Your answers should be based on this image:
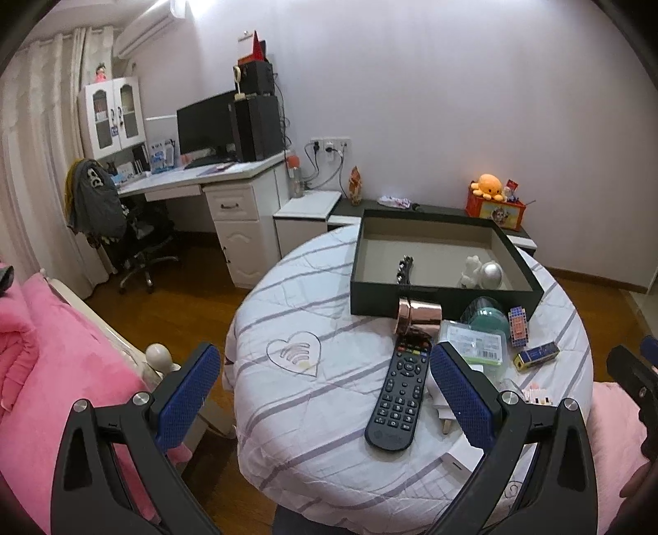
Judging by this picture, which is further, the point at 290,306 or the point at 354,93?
the point at 354,93

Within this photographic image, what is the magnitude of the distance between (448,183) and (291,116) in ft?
3.434

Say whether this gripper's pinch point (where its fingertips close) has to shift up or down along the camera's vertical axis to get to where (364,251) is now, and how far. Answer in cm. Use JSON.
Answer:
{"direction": "up", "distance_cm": 7.1}

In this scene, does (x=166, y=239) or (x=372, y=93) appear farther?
(x=166, y=239)

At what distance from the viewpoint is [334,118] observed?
1.307 metres

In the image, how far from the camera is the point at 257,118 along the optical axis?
1.129 m

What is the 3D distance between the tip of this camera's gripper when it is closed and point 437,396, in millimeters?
162

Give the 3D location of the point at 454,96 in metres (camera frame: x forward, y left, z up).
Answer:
(1.028, -0.733, 0.977)

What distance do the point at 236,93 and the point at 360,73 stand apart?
70.0 cm

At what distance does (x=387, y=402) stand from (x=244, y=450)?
6.62 inches

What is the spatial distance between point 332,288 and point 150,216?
1765 mm

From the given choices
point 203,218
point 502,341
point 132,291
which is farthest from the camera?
point 203,218

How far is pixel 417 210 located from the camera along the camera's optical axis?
4.268 ft

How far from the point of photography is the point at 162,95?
1403mm

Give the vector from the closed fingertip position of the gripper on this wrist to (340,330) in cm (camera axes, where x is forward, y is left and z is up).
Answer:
(18.0, -2.2, -3.9)

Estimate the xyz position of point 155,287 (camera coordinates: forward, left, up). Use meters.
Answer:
(1.601, 1.260, -0.122)

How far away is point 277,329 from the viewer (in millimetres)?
317

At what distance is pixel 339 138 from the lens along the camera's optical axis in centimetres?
137.2

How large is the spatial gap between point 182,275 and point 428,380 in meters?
1.876

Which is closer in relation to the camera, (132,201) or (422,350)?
(422,350)

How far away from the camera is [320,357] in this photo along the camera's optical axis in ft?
0.919

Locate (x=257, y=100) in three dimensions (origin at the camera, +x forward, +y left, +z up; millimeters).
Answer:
(1074, 342, 891)

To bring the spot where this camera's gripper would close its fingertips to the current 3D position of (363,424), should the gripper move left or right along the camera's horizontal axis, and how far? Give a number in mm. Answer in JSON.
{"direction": "right", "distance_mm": 39}

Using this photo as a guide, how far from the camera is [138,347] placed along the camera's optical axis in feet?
3.750

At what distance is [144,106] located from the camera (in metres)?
1.481

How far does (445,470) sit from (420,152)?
150.1cm

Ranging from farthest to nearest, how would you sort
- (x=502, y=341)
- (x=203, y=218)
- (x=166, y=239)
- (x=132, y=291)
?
(x=203, y=218), (x=166, y=239), (x=132, y=291), (x=502, y=341)
